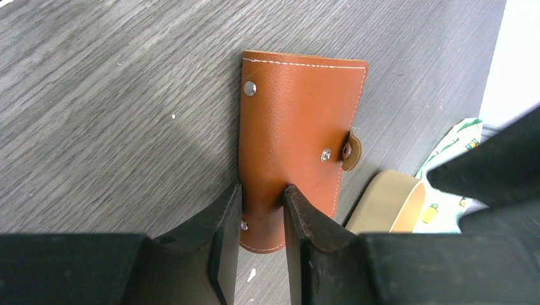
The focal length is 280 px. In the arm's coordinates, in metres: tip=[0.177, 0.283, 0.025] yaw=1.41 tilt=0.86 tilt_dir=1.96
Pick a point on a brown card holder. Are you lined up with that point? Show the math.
Brown card holder: pixel (302, 90)
Spot straight below the gripper: (261, 189)
Offset right in the image ≈ 0.014 m
Offset up in the image ≈ 0.053 m
Image right, in the arm's axes = (cos(yaw), sin(yaw)) = (cos(1.41), sin(1.41)) = (0.160, 0.987)
Image up, in the arm's axes = (-sin(yaw), cos(yaw)) = (-0.987, 0.160)
Move = offset right * image right + offset up * image up = 0.014 * (0.160, 0.987) + 0.053 * (-0.987, 0.160) = (-0.050, 0.022) m
Goal = tip + move = (0.177, 0.283) + (-0.050, 0.022) = (0.127, 0.305) m
Length of the move = sqrt((-0.050)^2 + 0.022^2) = 0.055 m
Lined up (within 0.02 m)? 0.055 >= 0.02, so no
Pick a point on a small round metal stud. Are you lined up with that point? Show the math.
Small round metal stud: pixel (250, 88)
Spot straight below the gripper: (261, 189)
Offset right in the image ≈ -0.004 m
Offset up in the image ≈ 0.055 m
Image right, in the arm's axes = (cos(yaw), sin(yaw)) = (cos(1.41), sin(1.41)) = (0.160, 0.987)
Image up, in the arm's axes = (-sin(yaw), cos(yaw)) = (-0.987, 0.160)
Move = offset right * image right + offset up * image up = -0.004 * (0.160, 0.987) + 0.055 * (-0.987, 0.160) = (-0.055, 0.005) m
Goal = tip + move = (0.177, 0.283) + (-0.055, 0.005) = (0.122, 0.288) m
Length of the move = sqrt((-0.055)^2 + 0.005^2) = 0.055 m
Lined up (within 0.02 m)? 0.055 >= 0.02, so no
